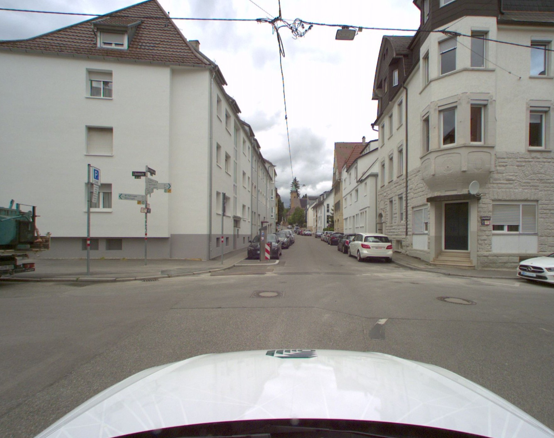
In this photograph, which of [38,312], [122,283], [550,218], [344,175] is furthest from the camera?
[344,175]

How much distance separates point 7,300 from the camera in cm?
680

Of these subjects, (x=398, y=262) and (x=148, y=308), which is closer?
(x=148, y=308)

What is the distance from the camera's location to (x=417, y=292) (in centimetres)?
781

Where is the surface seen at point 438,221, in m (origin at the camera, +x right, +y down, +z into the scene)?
(8.00, 0.10, 14.72)

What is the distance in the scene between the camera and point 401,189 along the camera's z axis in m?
19.8

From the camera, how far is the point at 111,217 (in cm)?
1530

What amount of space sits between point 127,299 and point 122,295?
0.65 meters

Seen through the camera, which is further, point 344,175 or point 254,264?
point 344,175

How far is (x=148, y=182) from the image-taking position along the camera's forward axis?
15.6 metres

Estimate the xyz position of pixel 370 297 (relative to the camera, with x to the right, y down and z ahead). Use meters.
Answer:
(2.22, 1.84, 7.04)

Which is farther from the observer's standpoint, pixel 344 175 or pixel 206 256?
pixel 344 175

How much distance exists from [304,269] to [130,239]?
922 centimetres

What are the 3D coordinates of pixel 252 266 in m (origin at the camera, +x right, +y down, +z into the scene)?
(-1.11, 2.17, 14.02)

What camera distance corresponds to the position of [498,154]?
1365 cm

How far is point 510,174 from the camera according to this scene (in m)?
13.6

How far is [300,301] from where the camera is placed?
6422 mm

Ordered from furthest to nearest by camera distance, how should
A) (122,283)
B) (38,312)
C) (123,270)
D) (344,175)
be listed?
1. (344,175)
2. (123,270)
3. (122,283)
4. (38,312)

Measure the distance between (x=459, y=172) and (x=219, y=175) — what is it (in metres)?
12.5

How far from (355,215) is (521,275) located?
2547cm

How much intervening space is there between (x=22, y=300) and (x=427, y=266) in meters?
14.0

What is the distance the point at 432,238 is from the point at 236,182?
14.9m

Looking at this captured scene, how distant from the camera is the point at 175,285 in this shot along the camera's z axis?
8.71m
